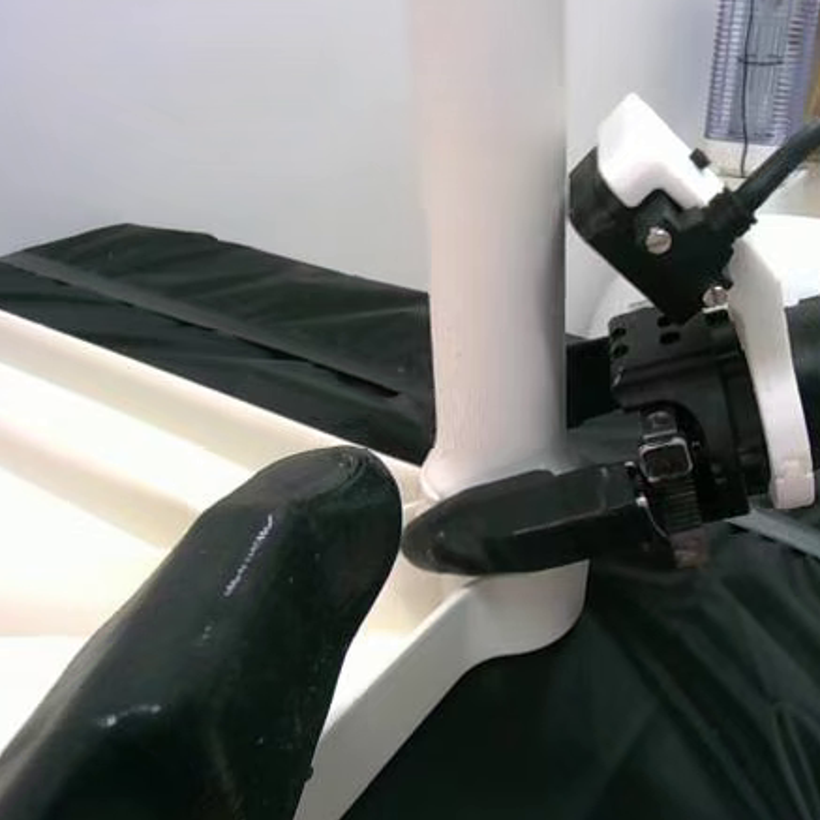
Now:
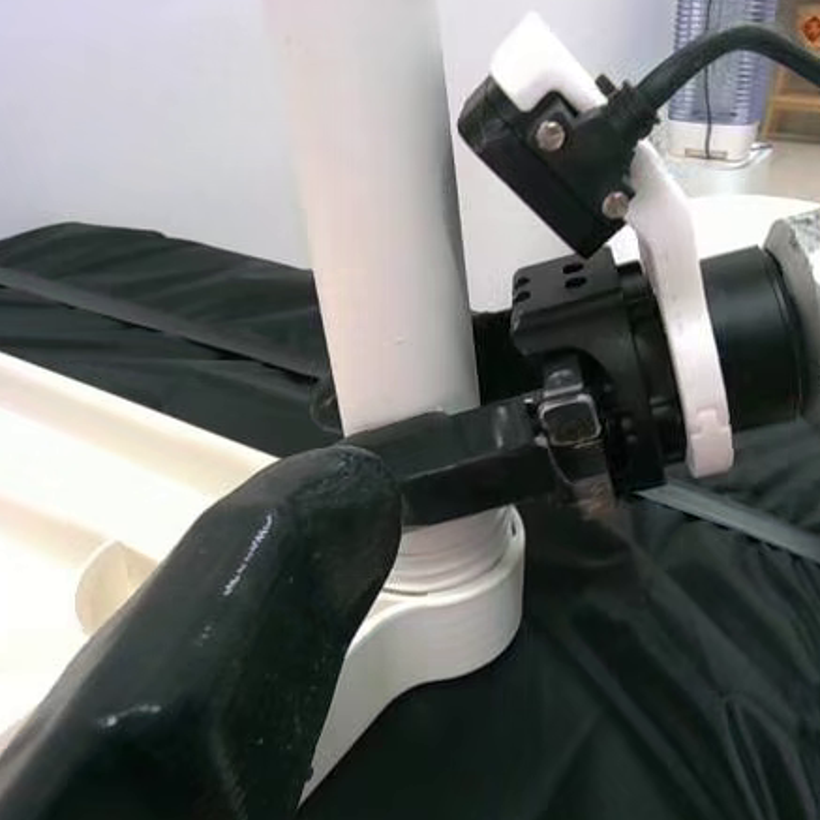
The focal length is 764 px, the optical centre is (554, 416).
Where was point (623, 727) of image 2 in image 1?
[675, 728]
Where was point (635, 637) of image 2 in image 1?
[685, 641]
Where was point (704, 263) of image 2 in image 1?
moved
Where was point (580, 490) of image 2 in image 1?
moved
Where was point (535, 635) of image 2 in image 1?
[586, 635]
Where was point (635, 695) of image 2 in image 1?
[686, 697]
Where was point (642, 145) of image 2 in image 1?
moved
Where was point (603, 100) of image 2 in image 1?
moved
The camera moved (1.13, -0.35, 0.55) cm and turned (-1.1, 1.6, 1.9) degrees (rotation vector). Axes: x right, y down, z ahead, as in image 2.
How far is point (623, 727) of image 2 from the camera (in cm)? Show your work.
In image 1: (675, 728)
Lens distortion: small
Without the rotation = (675, 728) rotated by (1.1, -1.6, -1.9) degrees = (662, 706)
Shift in x = 662 − 623 = 39 px
Pixels from centre = 662 − 554 = 108 px
Depth = (focal length × move right − pixels from centre × move ahead) ÷ shift = (764 × 1.13 − 108 × 0.55) ÷ 39 = (863.32 − 59.4) ÷ 39 = 803.92 ÷ 39 = 20.6 cm
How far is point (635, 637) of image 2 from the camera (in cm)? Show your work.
In image 1: (685, 641)
Lens distortion: small
Without the rotation = (685, 641) rotated by (1.1, -1.6, -1.9) degrees = (670, 620)
Shift in x = 670 − 635 = 35 px
Pixels from centre = 670 − 554 = 116 px
Depth = (focal length × move right − pixels from centre × move ahead) ÷ shift = (764 × 1.13 − 116 × 0.55) ÷ 35 = (863.32 − 63.8) ÷ 35 = 799.52 ÷ 35 = 22.8 cm
